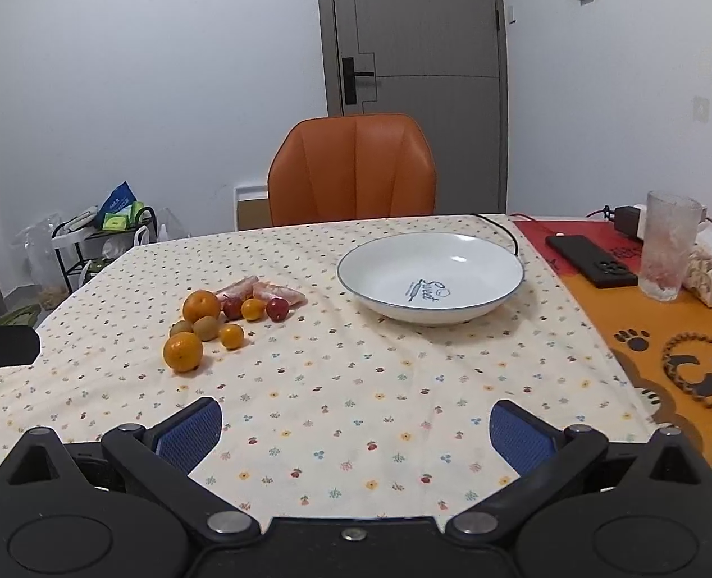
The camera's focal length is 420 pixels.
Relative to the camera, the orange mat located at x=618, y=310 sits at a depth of 419 millimeters.
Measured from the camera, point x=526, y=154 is 1725 millimeters away.
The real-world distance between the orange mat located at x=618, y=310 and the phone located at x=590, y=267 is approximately 97 millimeters.
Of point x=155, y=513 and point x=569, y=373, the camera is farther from point x=569, y=373.
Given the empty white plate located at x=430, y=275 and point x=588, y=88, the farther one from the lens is point x=588, y=88.
